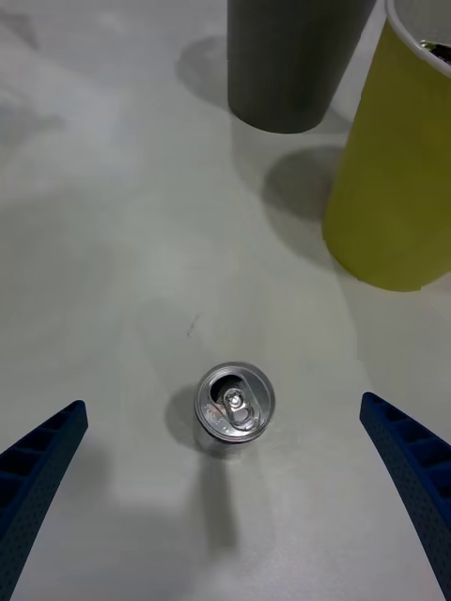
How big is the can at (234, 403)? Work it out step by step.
True span ~ 5.2 cm
Endpoints: (232, 363), (237, 445)
Apparent span = sqrt((237 - 232)**2 + (445 - 363)**2) = 82 px
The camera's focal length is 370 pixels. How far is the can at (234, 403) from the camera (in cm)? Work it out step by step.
Depth = focal length * true span / apparent span = 370 * 5.2 / 82 = 23.5 cm
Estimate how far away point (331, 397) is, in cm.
34.7
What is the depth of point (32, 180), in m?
0.441
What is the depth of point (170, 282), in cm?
39.1
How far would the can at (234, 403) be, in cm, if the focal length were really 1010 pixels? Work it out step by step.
Depth = focal length * true span / apparent span = 1010 * 5.2 / 82 = 64.0 cm
